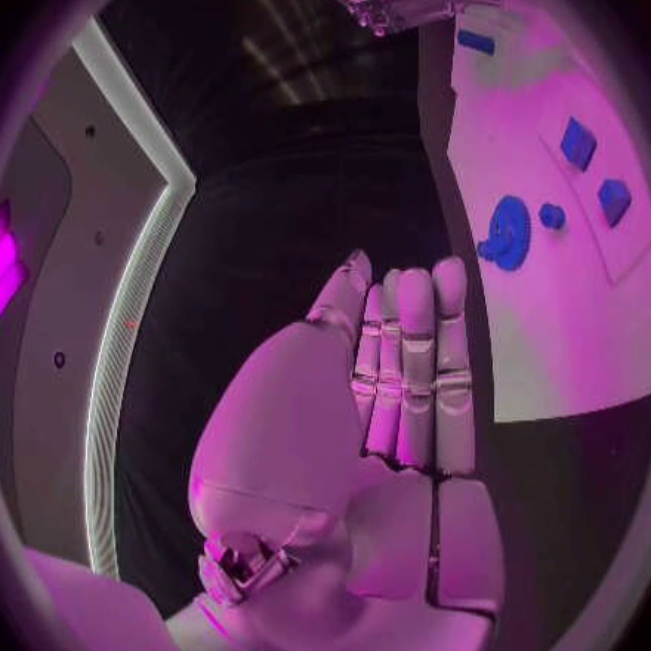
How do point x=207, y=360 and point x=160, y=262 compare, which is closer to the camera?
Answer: Point x=207, y=360.
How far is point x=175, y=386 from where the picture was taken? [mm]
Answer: 740 mm.
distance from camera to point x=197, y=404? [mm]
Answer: 683 mm.
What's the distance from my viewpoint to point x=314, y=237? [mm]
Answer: 790 mm.
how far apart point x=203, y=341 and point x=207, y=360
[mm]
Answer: 85 mm.
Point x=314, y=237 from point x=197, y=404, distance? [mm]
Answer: 724 mm.
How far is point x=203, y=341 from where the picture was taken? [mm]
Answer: 771 mm.
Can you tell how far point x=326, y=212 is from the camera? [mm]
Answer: 821 mm.
